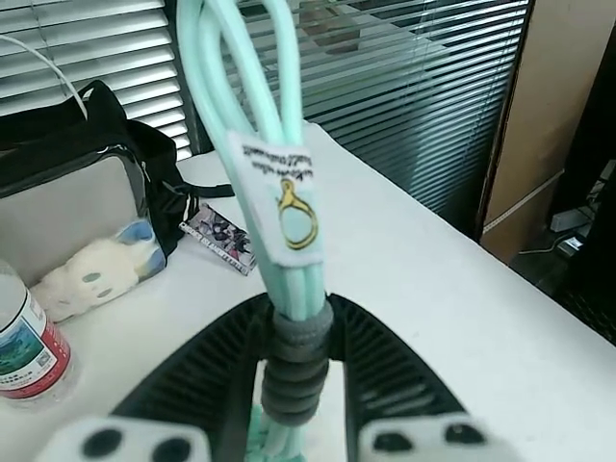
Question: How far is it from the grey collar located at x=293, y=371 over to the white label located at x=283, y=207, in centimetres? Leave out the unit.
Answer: 4.7

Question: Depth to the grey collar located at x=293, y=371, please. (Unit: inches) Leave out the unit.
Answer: 4.8

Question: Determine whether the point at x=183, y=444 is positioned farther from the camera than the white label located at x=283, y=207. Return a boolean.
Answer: false

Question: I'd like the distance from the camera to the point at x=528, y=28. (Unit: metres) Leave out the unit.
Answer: 0.857

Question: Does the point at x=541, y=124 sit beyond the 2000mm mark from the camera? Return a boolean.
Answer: false

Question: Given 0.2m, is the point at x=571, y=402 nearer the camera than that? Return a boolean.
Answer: false

